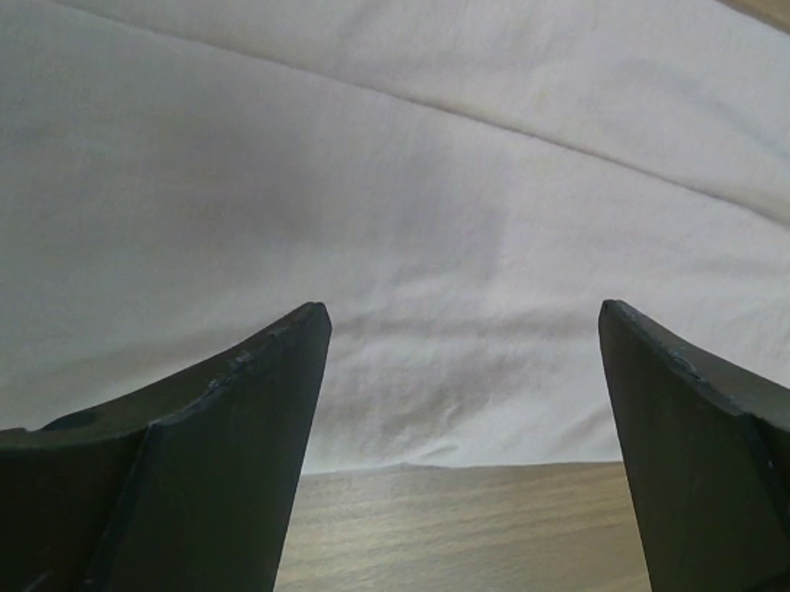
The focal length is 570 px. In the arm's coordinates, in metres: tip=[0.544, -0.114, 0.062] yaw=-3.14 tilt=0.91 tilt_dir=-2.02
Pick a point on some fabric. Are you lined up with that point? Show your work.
Fabric: pixel (442, 119)
Where the gripper would land, going straight down: (399, 282)
Error right in the image ≈ 0.016 m
Error up in the image ≈ 0.054 m
Image right, in the arm's axes = (cos(yaw), sin(yaw)) = (cos(-3.14), sin(-3.14)) = (-1.000, -0.002)
Image up, in the arm's axes = (-sin(yaw), cos(yaw)) = (0.002, -1.000)
Move = error right × image right + error up × image up = 0.016 × (-1.000, -0.002) + 0.054 × (0.002, -1.000) = (-0.016, -0.054) m
New position = tip + move = (0.544, -0.114) + (-0.016, -0.054) = (0.528, -0.168) m
Length of the move = √((-0.016)² + (-0.054)²) = 0.056 m
Lined up (within 0.02 m)? 0.056 ≥ 0.02, so no
